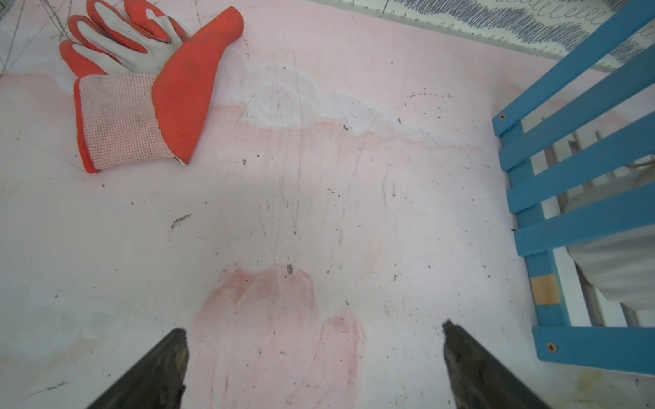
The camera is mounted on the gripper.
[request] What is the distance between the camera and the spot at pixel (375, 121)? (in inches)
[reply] 10.2 inches
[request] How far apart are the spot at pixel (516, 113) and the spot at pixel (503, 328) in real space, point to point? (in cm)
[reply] 18.1 centimeters
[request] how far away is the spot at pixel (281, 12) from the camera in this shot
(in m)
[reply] 0.281 meters
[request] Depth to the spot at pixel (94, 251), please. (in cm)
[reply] 17.1 centimeters
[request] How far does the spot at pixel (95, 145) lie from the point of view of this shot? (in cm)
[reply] 17.9 centimeters
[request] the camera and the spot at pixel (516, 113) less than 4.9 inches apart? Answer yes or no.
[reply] no
